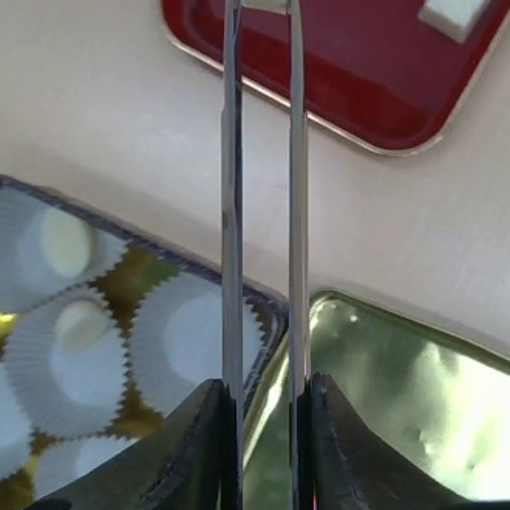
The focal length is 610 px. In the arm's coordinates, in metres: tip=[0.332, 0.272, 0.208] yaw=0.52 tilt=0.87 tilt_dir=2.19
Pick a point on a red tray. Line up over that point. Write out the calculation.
Red tray: pixel (385, 78)
Going straight down, the gripper lands at: (321, 345)
Offset right in the picture ≈ 0.037 m
Offset up in the picture ≈ 0.140 m
Picture right, in the arm's axes = (cos(yaw), sin(yaw)) = (cos(0.52), sin(0.52)) = (0.868, 0.497)
Picture up, in the arm's axes = (-sin(yaw), cos(yaw)) = (-0.497, 0.868)
Move = offset right * picture right + offset up * picture up = 0.037 * (0.868, 0.497) + 0.140 * (-0.497, 0.868) = (-0.037, 0.140) m
Target = tip + move = (0.332, 0.272) + (-0.037, 0.140) = (0.295, 0.412) m
Length of the move = sqrt((-0.037)^2 + 0.140^2) = 0.145 m
Lined up already (within 0.02 m)? 0.145 >= 0.02, so no
